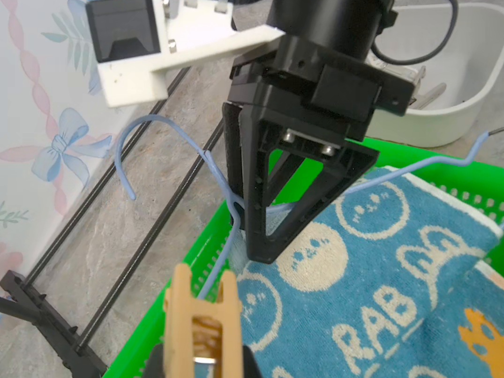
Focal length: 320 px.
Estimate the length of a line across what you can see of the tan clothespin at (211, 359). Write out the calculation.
Physical size ≈ 1.9 cm
Edges: (164, 359), (242, 359)
Apparent size = 242 - 164 = 78 px
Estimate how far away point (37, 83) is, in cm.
57.1
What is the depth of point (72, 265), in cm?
51.3
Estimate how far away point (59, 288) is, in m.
0.498
